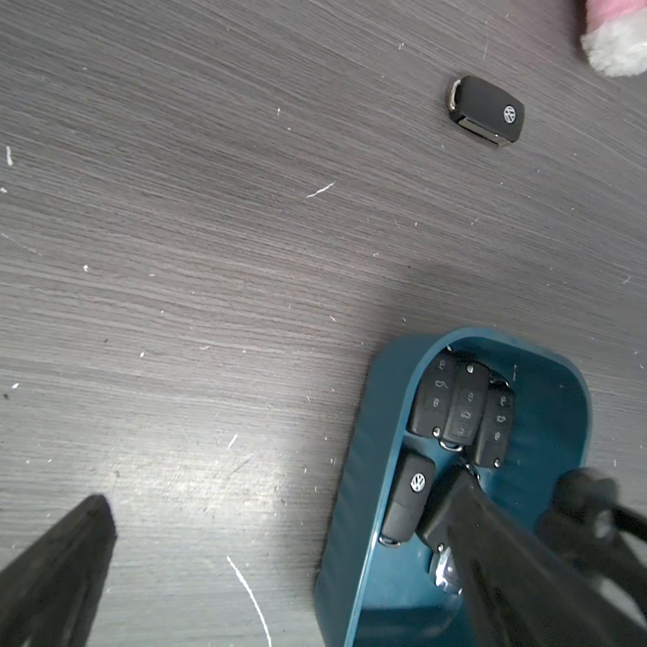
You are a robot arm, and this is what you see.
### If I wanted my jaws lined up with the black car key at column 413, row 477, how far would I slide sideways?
100 mm to the right.

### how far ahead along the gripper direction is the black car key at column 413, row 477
121 mm.

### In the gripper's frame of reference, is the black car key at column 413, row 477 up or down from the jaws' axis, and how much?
130 mm down.

